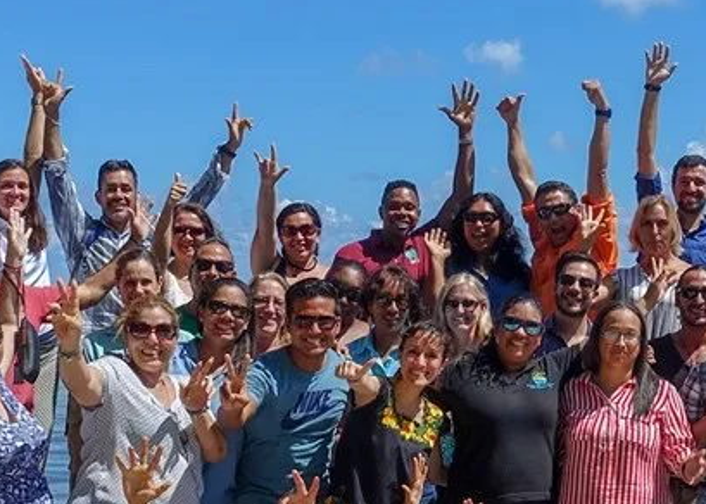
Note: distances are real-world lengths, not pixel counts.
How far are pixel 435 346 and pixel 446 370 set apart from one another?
21 centimetres

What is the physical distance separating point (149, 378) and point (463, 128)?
3.42 metres

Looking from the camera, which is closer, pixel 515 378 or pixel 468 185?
pixel 515 378

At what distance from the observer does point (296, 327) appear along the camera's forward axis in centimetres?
616

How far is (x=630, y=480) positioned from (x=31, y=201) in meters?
3.55

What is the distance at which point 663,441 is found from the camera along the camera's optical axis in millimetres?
5853

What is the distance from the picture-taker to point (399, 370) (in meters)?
6.01

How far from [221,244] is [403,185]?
3.76 ft

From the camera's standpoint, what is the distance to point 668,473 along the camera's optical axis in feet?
19.5

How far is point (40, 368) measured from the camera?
7.44 metres

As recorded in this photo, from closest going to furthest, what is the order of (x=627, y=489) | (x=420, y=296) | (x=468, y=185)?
1. (x=627, y=489)
2. (x=420, y=296)
3. (x=468, y=185)

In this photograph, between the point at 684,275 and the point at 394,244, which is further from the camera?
the point at 394,244

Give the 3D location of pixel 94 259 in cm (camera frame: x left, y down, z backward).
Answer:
(136, 5, -788)

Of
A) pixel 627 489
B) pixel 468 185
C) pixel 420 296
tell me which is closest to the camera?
pixel 627 489

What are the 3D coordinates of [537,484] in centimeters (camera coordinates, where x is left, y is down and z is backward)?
(-76, 96, -585)

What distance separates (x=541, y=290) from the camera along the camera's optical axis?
741 centimetres

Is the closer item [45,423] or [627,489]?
[627,489]

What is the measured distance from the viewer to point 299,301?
6160 mm

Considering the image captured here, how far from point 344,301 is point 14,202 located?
1776 mm

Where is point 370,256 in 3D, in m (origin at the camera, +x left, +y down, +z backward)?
(-0.10, 0.02, -7.84)

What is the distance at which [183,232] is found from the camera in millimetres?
7745

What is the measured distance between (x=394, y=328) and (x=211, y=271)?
1.11 m

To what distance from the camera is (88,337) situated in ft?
23.6
